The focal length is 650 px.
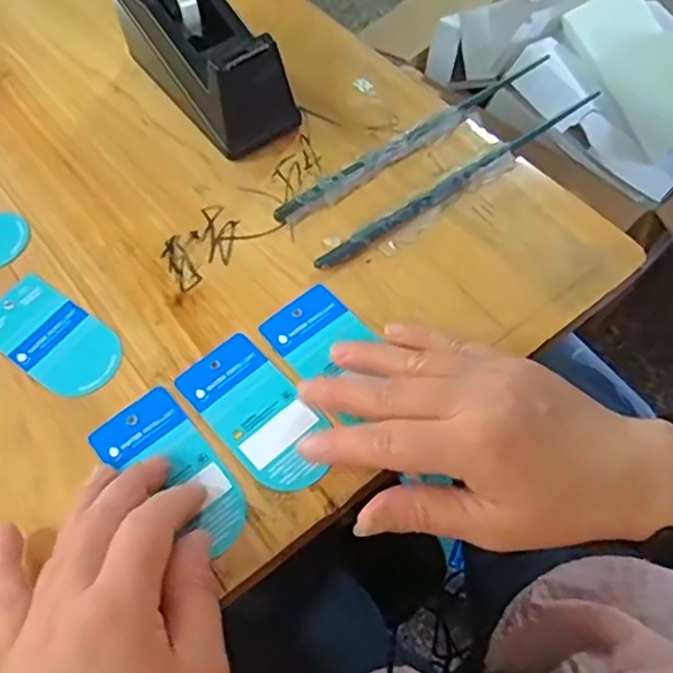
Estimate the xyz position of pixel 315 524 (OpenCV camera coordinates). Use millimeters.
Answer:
(-10, 90, 309)

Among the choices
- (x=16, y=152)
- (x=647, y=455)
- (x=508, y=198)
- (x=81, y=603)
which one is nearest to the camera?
(x=81, y=603)

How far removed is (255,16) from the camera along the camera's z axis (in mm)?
517

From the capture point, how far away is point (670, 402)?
1.09 m

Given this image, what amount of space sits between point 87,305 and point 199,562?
17.4 centimetres

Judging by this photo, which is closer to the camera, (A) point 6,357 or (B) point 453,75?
(A) point 6,357

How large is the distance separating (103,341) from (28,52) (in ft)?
0.96

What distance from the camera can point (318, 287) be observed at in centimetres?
37.5

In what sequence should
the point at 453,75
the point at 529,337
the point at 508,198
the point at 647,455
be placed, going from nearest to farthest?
the point at 647,455 < the point at 529,337 < the point at 508,198 < the point at 453,75

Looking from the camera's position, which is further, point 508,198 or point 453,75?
point 453,75

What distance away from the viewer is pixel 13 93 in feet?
1.60

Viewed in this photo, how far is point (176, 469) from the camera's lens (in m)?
0.33

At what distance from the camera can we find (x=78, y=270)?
0.40 meters

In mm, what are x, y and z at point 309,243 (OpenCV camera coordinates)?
(-17, -57, 396)

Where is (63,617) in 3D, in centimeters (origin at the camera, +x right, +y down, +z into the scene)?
(-10.0, 10.3, 23.8)

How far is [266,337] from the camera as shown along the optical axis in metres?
0.36

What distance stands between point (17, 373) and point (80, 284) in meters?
0.06

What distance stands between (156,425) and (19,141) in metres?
0.26

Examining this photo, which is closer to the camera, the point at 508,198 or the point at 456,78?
the point at 508,198

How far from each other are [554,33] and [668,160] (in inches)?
11.77

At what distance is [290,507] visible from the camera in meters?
0.31

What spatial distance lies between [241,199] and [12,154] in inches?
6.81

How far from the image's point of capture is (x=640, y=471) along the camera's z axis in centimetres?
28.3
